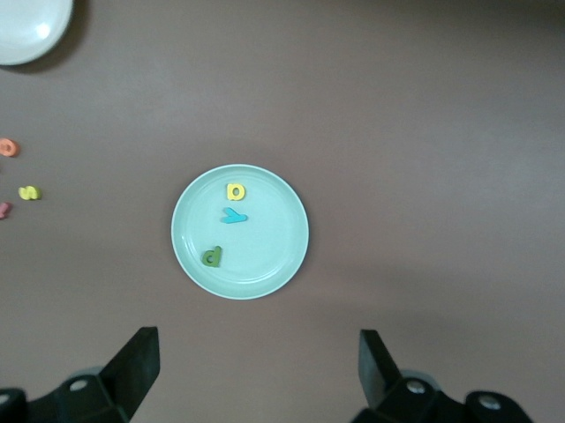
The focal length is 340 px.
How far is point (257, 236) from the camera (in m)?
0.515
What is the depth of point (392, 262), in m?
0.523
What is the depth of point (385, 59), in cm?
48.8
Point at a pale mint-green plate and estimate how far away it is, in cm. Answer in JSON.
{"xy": [266, 246], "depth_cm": 51.7}
